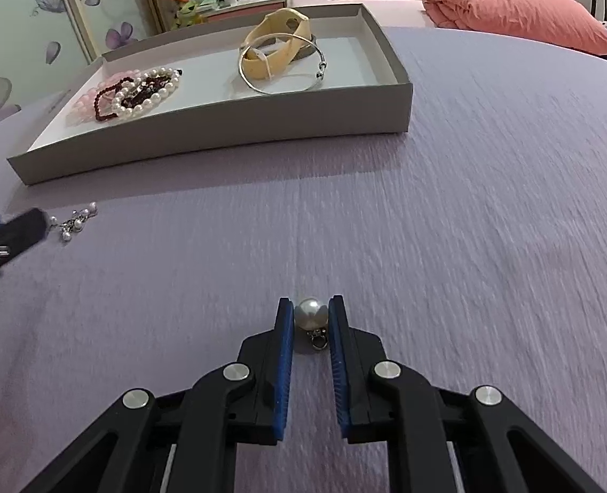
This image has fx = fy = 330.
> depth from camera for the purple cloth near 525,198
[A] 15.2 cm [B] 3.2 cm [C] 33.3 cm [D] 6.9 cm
[A] 15.2 cm
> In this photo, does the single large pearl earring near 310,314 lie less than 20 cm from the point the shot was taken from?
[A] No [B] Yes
[B] Yes
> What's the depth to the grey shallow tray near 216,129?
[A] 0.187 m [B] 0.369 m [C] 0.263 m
[A] 0.187 m
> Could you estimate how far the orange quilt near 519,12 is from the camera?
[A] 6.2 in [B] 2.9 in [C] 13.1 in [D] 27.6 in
[D] 27.6 in
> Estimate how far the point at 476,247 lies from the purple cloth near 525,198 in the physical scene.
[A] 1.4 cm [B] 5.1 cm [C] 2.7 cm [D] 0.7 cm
[B] 5.1 cm
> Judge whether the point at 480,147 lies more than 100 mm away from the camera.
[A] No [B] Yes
[B] Yes
